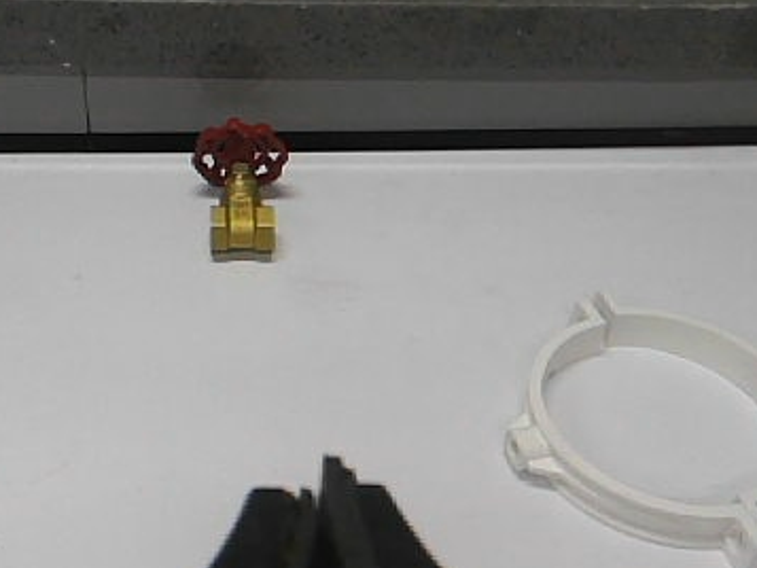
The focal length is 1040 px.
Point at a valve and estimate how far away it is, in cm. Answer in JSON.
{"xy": [238, 155], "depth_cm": 56.7}
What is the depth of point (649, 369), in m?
0.50
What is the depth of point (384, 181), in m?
0.61
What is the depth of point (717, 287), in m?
0.55
